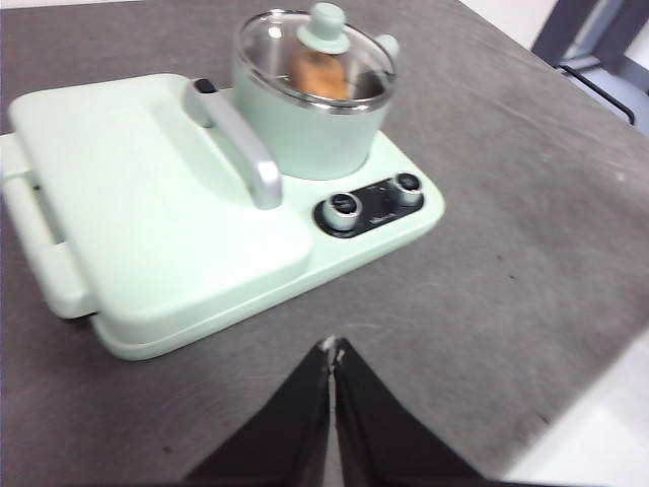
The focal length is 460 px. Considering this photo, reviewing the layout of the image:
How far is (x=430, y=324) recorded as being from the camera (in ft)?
1.488

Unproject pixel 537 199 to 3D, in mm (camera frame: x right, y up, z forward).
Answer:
(279, 61, 628)

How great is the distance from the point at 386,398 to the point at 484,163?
0.615 metres

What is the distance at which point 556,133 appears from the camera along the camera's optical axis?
29.76 inches

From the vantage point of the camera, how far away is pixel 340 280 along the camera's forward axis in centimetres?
45.9

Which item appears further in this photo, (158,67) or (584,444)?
(158,67)

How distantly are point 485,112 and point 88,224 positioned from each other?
2.052 ft

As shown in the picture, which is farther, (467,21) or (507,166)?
(467,21)

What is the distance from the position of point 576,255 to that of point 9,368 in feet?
1.943

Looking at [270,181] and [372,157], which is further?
[372,157]

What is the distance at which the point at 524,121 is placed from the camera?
29.79 inches

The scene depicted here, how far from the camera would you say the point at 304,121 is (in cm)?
40.4

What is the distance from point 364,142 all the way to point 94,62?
381 mm

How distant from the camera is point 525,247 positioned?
0.560m

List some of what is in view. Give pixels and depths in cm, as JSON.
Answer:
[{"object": "potato", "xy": [317, 74], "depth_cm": 42.9}]

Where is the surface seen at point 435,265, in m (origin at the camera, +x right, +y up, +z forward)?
(0.113, -0.023, 0.504)

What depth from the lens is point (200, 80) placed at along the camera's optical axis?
399mm

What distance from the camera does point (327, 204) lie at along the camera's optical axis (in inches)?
16.33
